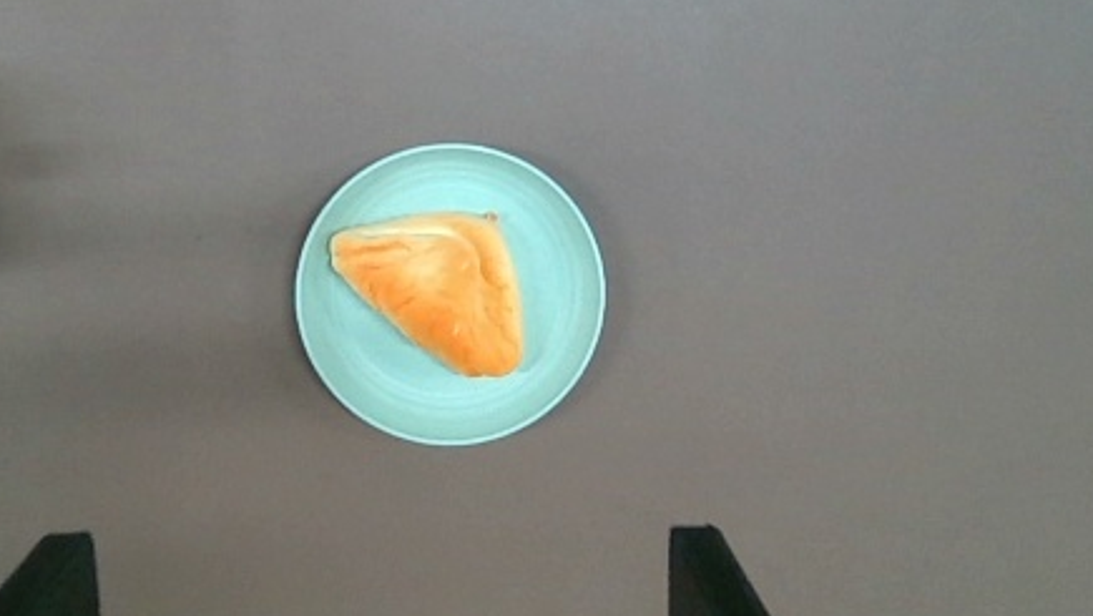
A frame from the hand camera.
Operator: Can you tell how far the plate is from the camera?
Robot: Somewhere near 0.641 m.
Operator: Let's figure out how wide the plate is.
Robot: My estimate is 0.200 m.
